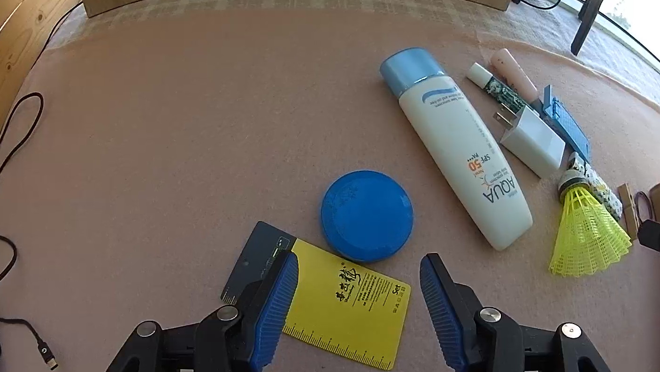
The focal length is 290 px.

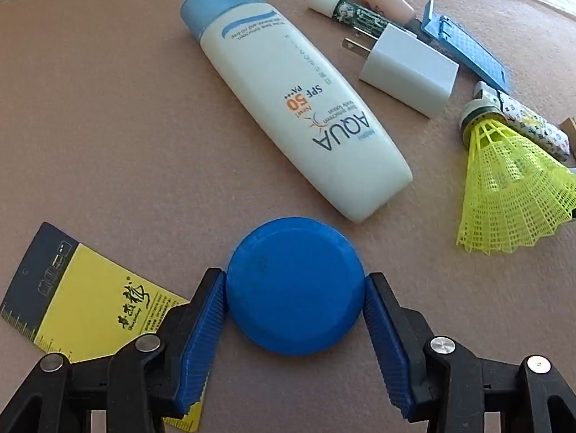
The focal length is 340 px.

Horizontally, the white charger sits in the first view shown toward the right.
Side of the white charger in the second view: right.
